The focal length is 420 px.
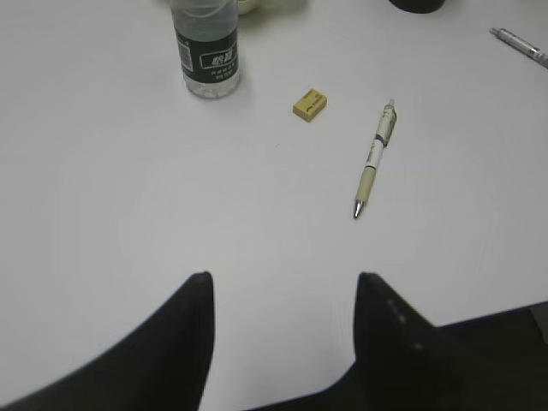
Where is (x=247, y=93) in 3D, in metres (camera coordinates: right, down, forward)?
(-0.029, -0.103, 0.449)

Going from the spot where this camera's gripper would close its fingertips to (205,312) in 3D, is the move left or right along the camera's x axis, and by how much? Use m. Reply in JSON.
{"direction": "left", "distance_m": 0.020}

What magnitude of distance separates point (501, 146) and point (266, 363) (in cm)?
31.1

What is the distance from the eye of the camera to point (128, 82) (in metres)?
0.451

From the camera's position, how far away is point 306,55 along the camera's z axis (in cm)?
48.3

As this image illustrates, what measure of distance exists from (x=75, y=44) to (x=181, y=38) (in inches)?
6.56

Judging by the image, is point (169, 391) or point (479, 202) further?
point (479, 202)

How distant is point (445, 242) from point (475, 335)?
0.078m

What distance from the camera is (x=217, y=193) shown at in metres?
0.387

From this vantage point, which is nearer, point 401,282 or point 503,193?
point 401,282

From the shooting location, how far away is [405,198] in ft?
1.285

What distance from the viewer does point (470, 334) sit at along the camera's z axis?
0.334m

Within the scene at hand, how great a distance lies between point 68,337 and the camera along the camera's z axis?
0.319 metres

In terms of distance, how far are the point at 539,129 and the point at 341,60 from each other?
0.219 meters

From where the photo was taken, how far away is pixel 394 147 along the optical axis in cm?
42.0

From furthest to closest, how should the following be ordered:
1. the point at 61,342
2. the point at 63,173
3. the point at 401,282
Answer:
the point at 63,173, the point at 401,282, the point at 61,342

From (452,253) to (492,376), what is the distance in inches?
12.54

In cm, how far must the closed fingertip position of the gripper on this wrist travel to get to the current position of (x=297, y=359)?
21.9

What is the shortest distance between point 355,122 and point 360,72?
0.236ft

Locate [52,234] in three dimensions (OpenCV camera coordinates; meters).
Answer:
(-0.188, 0.037, 0.360)

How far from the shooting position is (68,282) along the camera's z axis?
0.340 metres

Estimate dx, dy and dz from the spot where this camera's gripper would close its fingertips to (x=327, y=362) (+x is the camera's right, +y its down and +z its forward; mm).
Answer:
(37, 94, 197)

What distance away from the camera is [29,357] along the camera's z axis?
311 millimetres

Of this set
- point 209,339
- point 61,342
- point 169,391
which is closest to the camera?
point 169,391

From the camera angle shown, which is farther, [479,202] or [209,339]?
[479,202]

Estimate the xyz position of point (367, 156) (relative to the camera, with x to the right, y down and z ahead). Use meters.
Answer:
(0.092, -0.033, 0.414)

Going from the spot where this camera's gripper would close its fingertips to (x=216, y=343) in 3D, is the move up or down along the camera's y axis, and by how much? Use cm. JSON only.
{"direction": "down", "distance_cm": 8.1}
